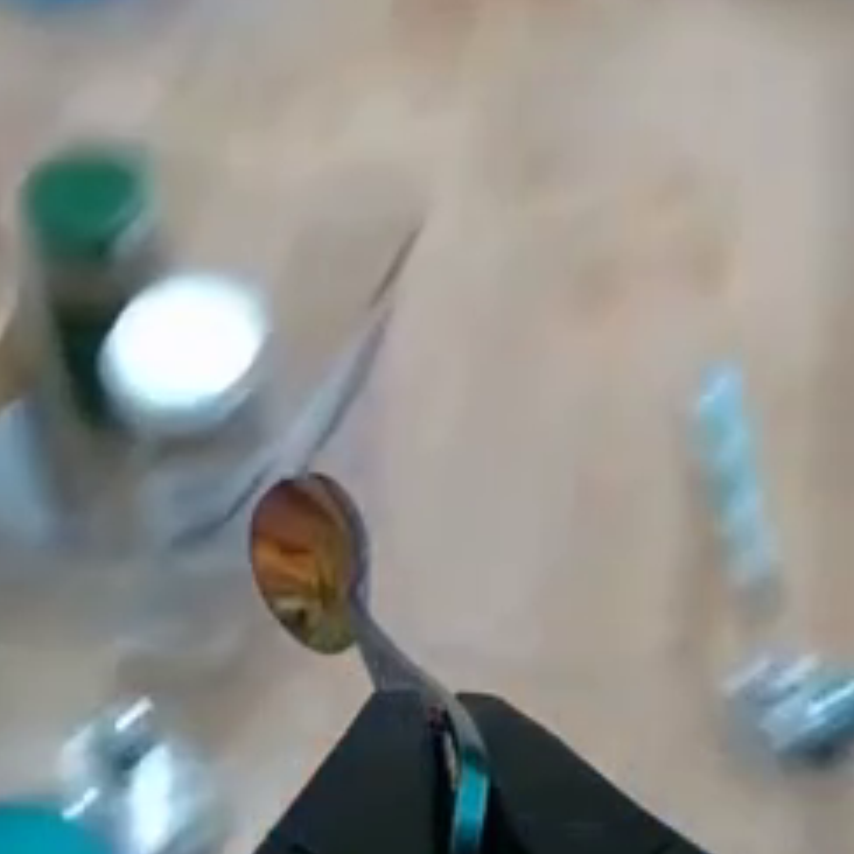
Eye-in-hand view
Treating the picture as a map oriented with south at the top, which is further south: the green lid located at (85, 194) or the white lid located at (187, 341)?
the green lid
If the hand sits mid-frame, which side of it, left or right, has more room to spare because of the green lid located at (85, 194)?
right
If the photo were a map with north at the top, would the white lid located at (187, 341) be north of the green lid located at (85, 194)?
no
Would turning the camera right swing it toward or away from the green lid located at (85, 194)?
away from
